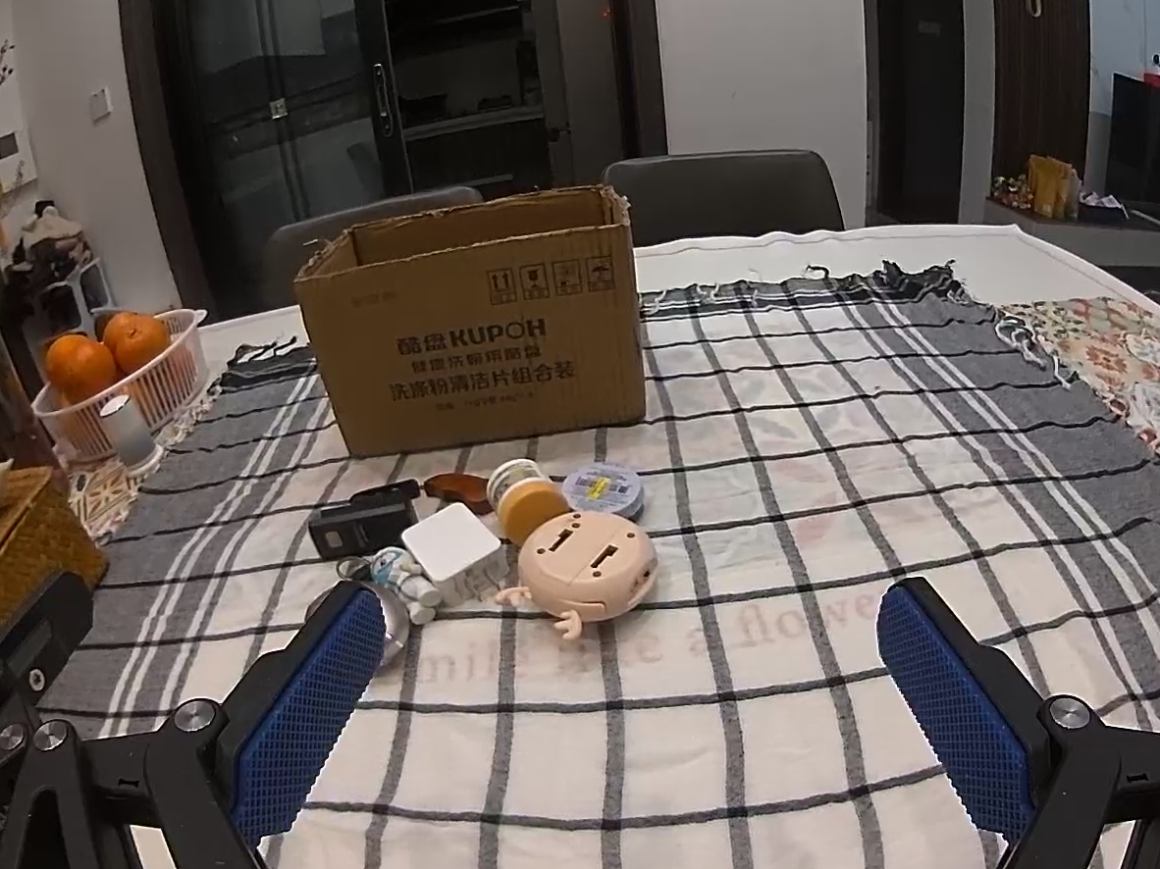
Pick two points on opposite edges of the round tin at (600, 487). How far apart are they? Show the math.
Real size ≈ 5.1 cm
Endpoints: (564, 480), (643, 496)
Size in pixels = √((643 − 564)² + (496 − 480)²) = 81 px
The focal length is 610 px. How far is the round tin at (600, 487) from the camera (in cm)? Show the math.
Distance = focal length × real size ÷ size in pixels = 610 × 5.1 ÷ 81 = 38.4 cm
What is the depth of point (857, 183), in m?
1.623
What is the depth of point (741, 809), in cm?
20.8
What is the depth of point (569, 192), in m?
0.490
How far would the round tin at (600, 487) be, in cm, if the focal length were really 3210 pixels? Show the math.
Distance = focal length × real size ÷ size in pixels = 3210 × 5.1 ÷ 81 = 202.1 cm
